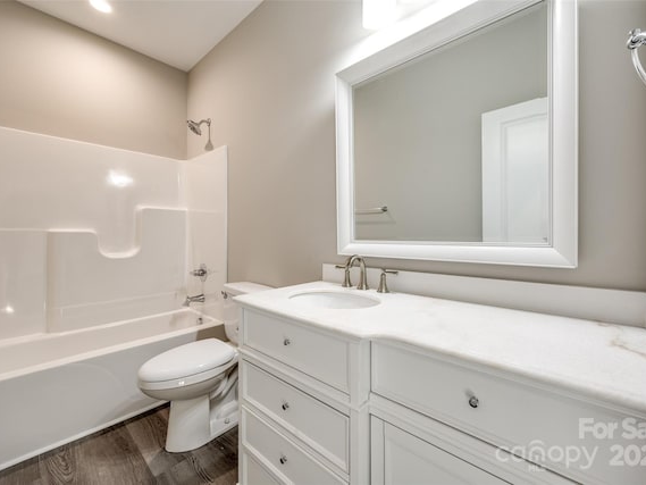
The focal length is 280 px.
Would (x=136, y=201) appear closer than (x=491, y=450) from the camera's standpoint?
No

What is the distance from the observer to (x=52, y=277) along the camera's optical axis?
2026mm

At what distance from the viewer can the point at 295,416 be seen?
942 mm

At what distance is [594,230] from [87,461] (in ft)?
7.82

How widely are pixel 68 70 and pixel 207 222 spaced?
144 cm

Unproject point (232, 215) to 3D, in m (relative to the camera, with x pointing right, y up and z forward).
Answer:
(-0.70, 0.21, 2.23)

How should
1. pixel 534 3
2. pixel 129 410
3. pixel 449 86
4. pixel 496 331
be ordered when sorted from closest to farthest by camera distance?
pixel 496 331 < pixel 534 3 < pixel 449 86 < pixel 129 410

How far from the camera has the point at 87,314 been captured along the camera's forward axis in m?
2.15

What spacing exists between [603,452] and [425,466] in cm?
36

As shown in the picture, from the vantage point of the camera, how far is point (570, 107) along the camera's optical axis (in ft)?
2.61

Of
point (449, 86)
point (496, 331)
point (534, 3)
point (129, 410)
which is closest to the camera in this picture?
point (496, 331)

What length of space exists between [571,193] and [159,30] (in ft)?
9.24

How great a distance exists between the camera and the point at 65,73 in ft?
7.07

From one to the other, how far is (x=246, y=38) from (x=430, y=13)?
58.4 inches

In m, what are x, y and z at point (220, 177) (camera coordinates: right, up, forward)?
(-0.82, 0.52, 2.31)

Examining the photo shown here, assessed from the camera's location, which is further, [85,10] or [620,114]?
[85,10]

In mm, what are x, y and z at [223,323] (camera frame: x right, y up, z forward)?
(-749, -609, 2167)

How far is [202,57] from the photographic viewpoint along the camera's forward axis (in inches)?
100

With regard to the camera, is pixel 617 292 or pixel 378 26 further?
pixel 378 26

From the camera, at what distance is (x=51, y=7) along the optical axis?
6.58 feet

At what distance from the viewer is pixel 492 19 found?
0.94 metres

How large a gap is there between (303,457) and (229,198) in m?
1.81

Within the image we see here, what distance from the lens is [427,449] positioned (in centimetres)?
66
